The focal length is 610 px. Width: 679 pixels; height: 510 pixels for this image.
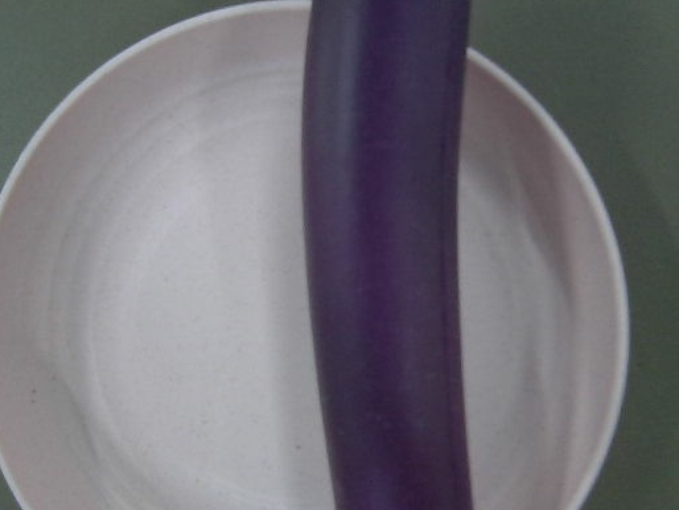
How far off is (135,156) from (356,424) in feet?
0.394

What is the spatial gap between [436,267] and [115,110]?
0.384 feet

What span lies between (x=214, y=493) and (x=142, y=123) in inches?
5.09

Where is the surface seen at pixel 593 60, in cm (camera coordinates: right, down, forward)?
(8.0, -6.1, 19.5)

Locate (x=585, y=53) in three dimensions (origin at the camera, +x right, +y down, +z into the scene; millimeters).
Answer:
(78, -63, 195)

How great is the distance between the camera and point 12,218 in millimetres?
191

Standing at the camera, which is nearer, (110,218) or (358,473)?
(358,473)

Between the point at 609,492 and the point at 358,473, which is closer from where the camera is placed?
the point at 358,473

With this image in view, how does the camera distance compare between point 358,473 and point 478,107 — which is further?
point 478,107

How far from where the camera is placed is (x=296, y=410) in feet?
0.691

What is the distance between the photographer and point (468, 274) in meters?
0.201

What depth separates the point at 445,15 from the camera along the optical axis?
0.142m

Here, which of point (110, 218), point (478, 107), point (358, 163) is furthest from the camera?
point (110, 218)

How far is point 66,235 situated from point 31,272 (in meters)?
0.016

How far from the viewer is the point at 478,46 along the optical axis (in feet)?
0.652

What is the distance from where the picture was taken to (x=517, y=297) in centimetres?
19.8

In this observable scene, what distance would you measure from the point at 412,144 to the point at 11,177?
0.125 metres

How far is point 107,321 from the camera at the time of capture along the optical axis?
0.705 feet

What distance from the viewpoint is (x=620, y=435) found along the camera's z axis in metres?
0.199

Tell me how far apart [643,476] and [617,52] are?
13.7 centimetres

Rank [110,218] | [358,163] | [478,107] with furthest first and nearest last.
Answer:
[110,218], [478,107], [358,163]

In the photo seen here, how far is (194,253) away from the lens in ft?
0.698

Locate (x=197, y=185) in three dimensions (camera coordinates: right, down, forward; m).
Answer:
(-0.049, -0.024, 0.211)
